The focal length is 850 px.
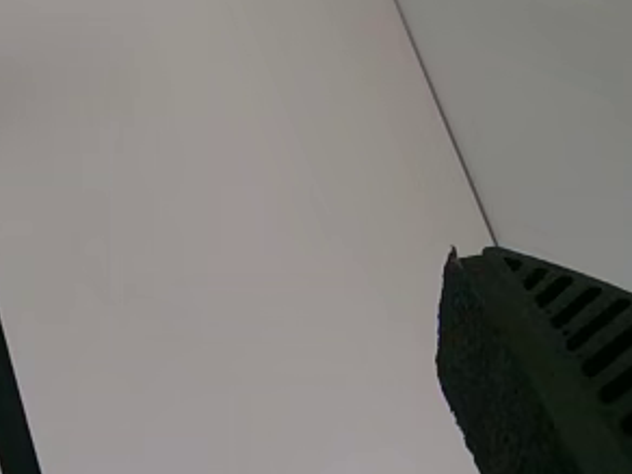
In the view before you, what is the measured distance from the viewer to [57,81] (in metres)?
0.48

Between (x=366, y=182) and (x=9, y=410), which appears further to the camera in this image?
(x=366, y=182)

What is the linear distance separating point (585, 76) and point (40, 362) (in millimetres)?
321

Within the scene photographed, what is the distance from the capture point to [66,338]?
43.2 cm

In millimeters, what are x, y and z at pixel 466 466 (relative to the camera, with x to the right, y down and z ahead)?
(83, 129, 495)

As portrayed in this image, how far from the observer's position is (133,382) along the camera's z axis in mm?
438

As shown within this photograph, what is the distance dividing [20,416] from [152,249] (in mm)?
113

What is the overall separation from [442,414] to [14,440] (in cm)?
23.9

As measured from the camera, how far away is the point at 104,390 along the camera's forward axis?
43.1cm

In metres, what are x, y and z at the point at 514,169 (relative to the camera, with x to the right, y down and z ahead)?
(0.117, -0.041, 0.528)

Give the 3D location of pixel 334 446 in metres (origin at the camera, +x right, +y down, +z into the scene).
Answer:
(0.009, 0.114, 0.469)

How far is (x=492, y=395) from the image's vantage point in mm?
100

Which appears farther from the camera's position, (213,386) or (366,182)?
(366,182)

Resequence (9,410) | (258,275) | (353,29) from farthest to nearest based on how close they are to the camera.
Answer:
(353,29) → (258,275) → (9,410)

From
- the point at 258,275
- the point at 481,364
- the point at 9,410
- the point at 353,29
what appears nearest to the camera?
the point at 481,364

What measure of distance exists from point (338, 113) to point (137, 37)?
0.13 metres

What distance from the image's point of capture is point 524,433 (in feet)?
0.30

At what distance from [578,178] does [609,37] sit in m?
0.08

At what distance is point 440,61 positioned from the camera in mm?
561

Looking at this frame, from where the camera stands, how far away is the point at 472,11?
526 mm

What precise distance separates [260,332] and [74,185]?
132mm

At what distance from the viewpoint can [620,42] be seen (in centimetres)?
44.2

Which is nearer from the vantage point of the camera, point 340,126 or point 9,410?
point 9,410
